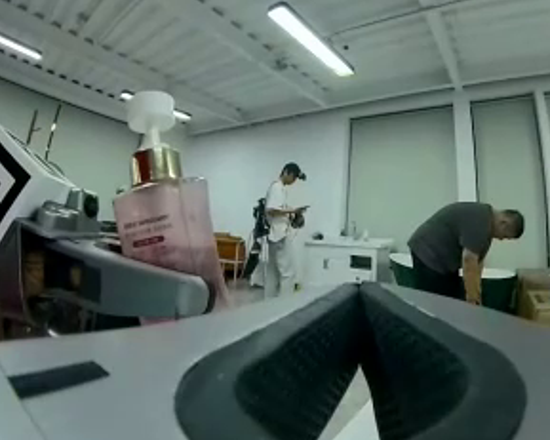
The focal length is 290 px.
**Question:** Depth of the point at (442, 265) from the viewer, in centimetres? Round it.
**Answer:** 184 cm, roughly.

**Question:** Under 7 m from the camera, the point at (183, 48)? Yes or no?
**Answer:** Yes

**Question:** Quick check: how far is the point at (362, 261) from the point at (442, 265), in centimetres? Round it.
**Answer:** I'd say 142 cm.

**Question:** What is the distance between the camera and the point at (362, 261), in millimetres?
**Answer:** That's 3252 mm.

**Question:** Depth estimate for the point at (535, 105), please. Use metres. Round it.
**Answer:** Around 2.28 m.

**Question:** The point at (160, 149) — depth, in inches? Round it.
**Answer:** It's about 8 in away.

